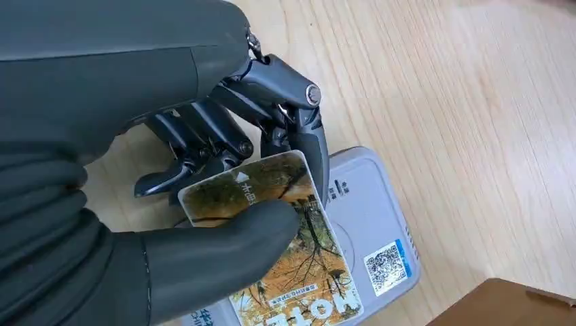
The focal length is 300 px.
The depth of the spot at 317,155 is 5.5 in.
